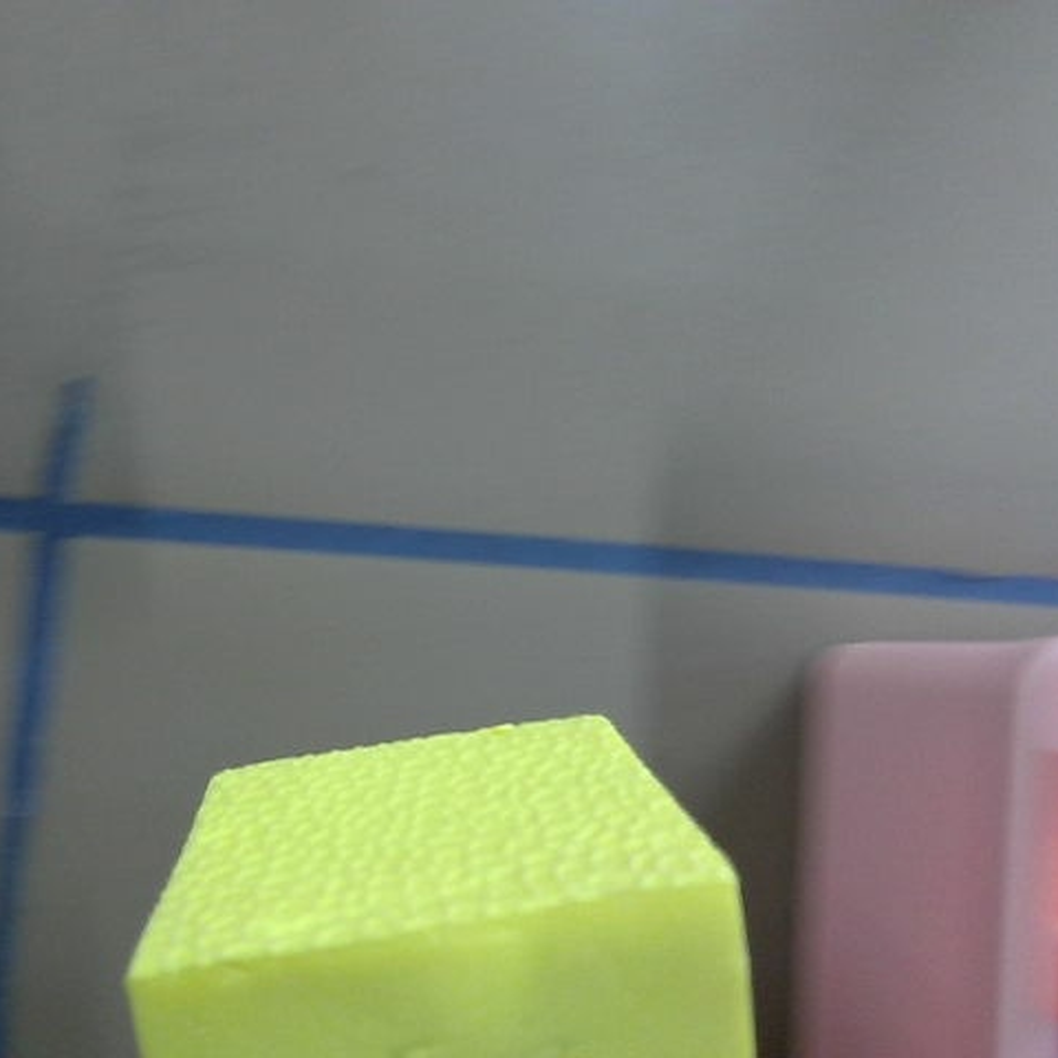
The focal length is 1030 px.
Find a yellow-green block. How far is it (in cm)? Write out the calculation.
Pixel: (497, 891)
Edges: (168, 887), (737, 887)
Size in pixels = 737 - 168 = 569 px
Real size ~ 5.9 cm
Distance = focal length * real size / size in pixels = 1030 * 5.9 / 569 = 10.7 cm
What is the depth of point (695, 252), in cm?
36.0
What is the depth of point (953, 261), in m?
0.379
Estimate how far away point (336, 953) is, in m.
0.098
